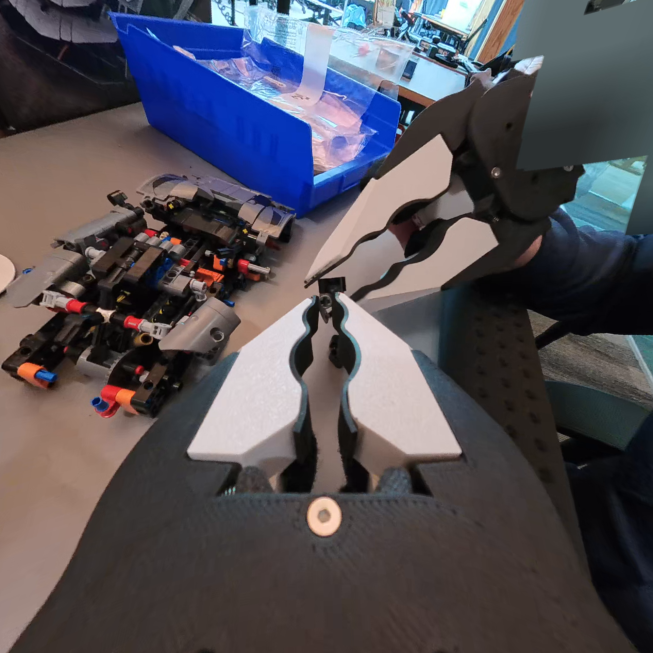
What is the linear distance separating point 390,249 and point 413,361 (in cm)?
28.3

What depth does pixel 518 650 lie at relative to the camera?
1.43 inches

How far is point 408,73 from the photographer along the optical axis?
4.493 feet

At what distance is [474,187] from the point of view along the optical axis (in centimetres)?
15.8

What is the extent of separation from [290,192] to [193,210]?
0.392 feet

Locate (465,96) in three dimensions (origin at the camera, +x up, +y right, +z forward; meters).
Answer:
(0.117, 0.071, 0.139)

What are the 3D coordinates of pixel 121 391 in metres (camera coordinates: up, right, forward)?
(-0.036, -0.114, 0.152)

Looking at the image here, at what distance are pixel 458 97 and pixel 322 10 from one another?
20.166 ft

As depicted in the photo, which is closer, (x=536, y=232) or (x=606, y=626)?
(x=606, y=626)

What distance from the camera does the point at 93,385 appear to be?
6.82 inches

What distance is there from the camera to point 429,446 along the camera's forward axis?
0.065m

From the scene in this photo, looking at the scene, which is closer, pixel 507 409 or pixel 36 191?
pixel 507 409

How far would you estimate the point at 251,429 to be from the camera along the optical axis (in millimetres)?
69

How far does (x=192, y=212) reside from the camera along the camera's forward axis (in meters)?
0.232

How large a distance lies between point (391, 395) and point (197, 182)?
0.878 ft

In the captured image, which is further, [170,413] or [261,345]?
[261,345]

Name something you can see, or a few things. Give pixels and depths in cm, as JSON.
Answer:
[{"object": "grey bench", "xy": [70, 155], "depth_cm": 30.0}, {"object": "blue bin", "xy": [226, 116], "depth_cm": 29.4}, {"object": "partly built lego car", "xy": [141, 286], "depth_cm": 16.0}]

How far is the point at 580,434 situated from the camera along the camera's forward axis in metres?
0.359
